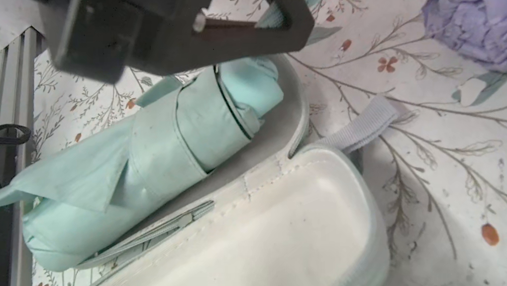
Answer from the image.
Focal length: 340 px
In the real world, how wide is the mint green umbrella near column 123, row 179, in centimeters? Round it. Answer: Something like 5 cm.
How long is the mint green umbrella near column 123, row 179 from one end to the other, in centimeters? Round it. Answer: That's around 16 cm.
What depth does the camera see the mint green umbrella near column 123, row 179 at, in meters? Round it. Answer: 0.18 m or so.
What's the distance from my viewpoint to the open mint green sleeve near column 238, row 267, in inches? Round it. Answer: 6 in, roughly.
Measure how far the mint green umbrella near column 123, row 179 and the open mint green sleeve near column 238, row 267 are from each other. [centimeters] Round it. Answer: approx 8 cm
